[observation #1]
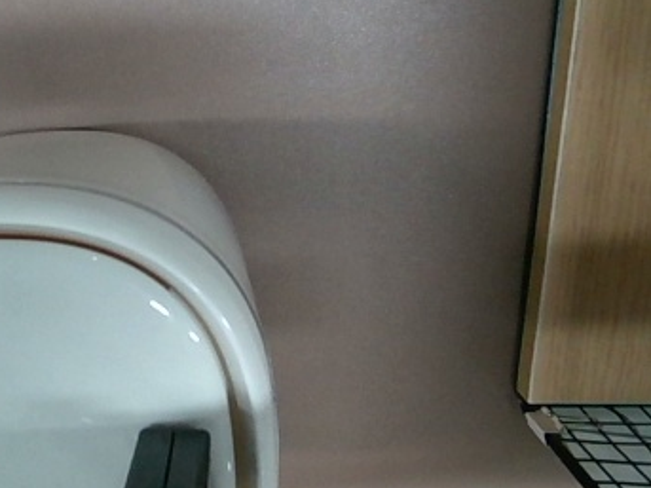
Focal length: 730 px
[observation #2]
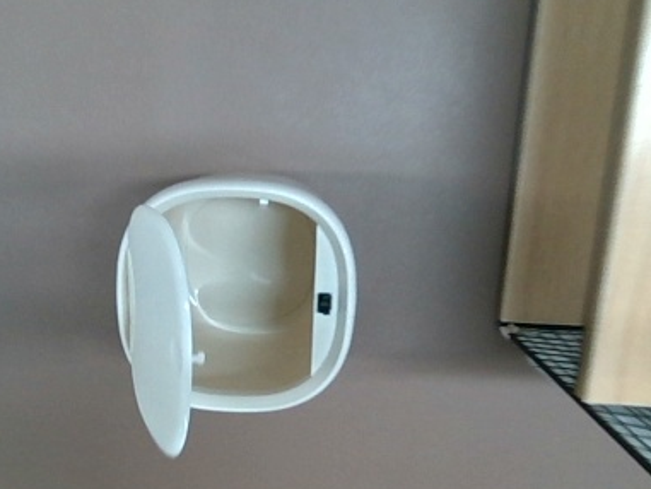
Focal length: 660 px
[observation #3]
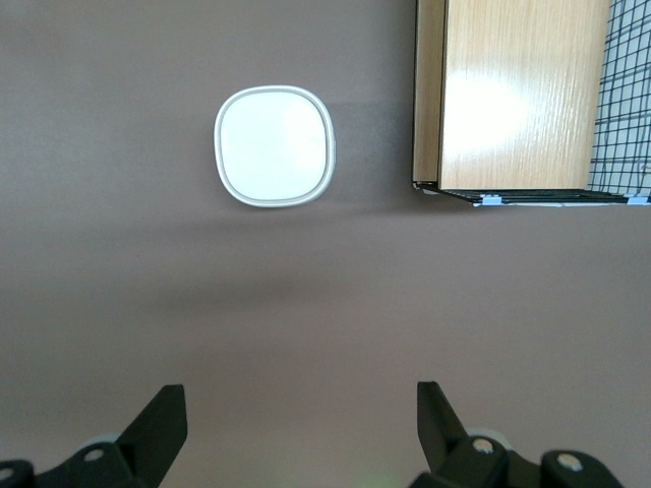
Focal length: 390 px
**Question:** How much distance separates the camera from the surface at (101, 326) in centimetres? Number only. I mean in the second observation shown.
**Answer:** 49.7

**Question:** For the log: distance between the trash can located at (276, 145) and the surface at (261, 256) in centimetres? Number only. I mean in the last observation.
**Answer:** 21.1

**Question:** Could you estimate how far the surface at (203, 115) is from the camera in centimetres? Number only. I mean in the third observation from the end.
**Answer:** 27.0

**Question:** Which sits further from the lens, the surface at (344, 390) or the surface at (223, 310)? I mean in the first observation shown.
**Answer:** surface at (344, 390)

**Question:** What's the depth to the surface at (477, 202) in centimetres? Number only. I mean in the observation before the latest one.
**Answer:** 49.4

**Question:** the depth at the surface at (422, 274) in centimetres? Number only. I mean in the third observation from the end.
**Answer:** 30.2

